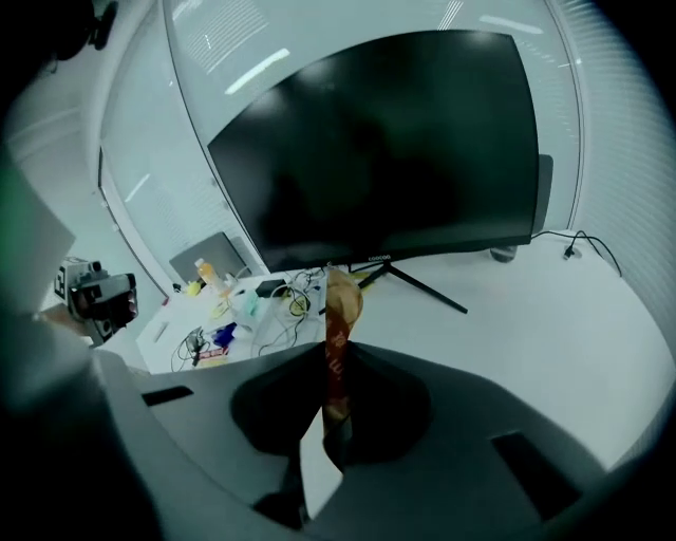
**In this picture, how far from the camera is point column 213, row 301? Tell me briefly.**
It's roughly 61.7 cm from the lens.

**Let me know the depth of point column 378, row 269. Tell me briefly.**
Roughly 40.5 cm from the viewpoint.

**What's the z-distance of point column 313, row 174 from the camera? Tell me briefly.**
Roughly 24.7 cm.

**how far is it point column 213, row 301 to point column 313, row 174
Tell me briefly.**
71.9 cm or so.

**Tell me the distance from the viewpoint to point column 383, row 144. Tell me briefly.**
It's 19.2 cm away.

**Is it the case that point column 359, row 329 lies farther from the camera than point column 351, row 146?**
yes

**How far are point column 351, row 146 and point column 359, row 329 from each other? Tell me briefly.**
The distance is about 33.0 cm.

